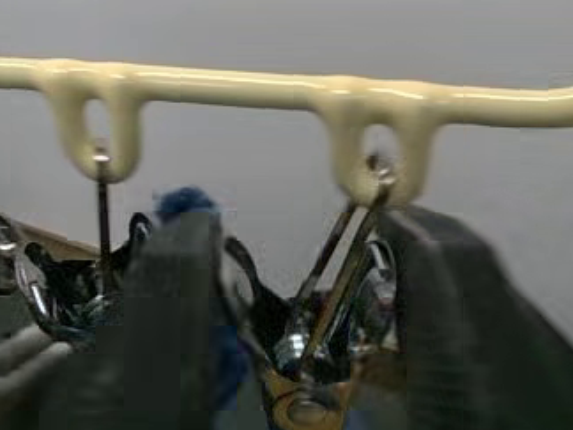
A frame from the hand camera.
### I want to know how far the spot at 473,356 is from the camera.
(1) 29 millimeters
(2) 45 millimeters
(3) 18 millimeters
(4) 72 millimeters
(4) 72 millimeters

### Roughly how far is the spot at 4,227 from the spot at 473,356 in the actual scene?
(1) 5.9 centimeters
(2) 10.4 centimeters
(2) 10.4 centimeters

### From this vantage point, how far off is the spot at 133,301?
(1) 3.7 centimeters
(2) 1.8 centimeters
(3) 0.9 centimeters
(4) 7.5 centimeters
(4) 7.5 centimeters

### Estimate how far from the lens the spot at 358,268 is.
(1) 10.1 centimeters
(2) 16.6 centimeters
(1) 10.1 centimeters

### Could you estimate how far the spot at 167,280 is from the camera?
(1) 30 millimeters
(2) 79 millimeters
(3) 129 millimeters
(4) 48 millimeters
(2) 79 millimeters

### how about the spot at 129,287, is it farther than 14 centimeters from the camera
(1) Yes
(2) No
(2) No

